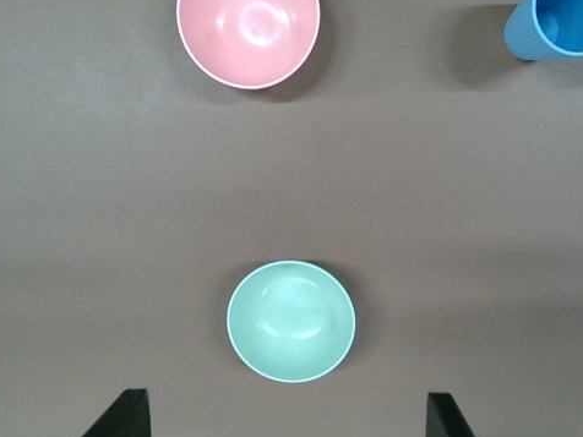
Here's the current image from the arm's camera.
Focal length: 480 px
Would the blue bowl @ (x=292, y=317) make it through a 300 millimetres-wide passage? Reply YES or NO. YES.
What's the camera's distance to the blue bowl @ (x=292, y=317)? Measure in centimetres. 54
